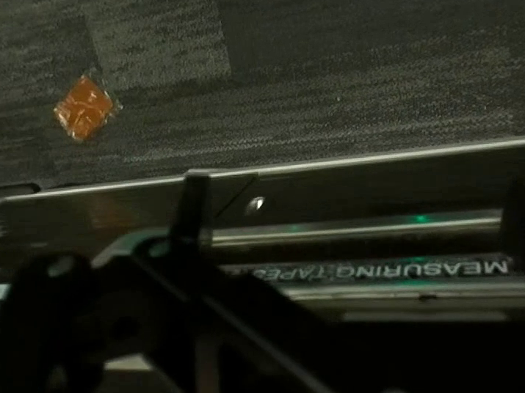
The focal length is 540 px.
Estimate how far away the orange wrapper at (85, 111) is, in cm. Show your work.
Physical span ~ 11.5 cm
Opposite edges: (66, 94), (102, 127)
Span in the image = sqrt((102 - 66)**2 + (127 - 94)**2) = 49 px
Depth = focal length * physical span / span in the image = 540 * 11.5 / 49 = 126.7 cm
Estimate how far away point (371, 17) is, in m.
1.019
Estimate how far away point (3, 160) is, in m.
1.409
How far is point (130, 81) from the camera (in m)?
1.212
